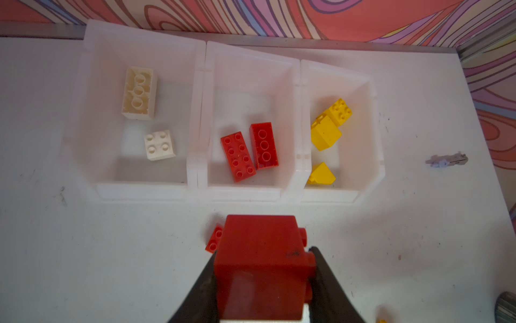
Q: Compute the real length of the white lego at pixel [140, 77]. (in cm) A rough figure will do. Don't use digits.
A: seven centimetres
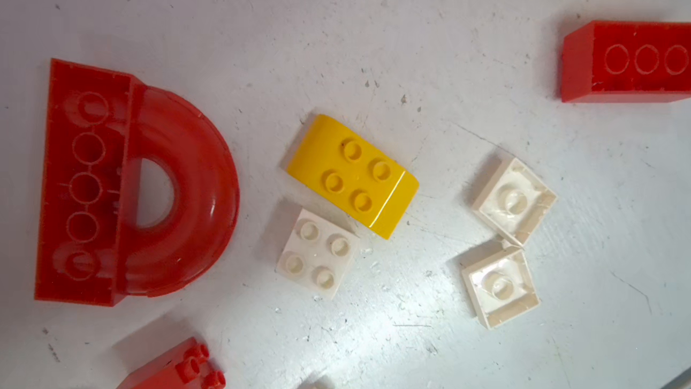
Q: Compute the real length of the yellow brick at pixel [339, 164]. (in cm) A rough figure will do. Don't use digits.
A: six centimetres
